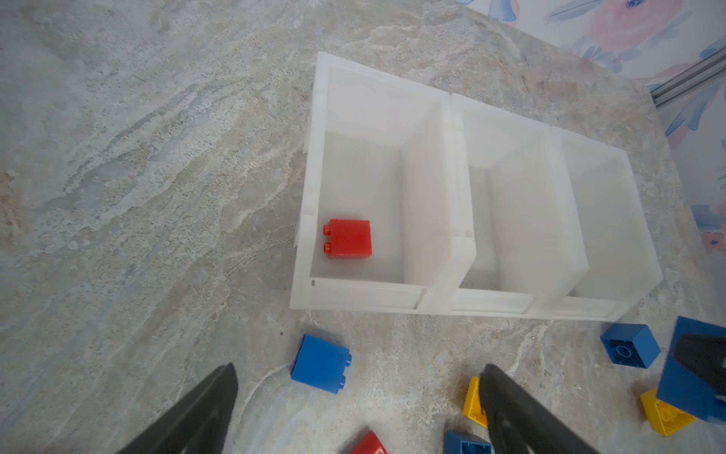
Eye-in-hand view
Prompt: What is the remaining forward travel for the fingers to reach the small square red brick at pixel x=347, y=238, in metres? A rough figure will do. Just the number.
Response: 0.14

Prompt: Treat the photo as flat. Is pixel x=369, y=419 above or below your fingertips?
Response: Below

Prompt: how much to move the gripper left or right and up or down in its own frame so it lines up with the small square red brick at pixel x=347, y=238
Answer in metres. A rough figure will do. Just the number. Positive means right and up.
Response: [-0.01, -0.02]

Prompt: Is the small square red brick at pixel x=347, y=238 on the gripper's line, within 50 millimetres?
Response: Yes

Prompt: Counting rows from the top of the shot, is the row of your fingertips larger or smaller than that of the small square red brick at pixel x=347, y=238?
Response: Larger

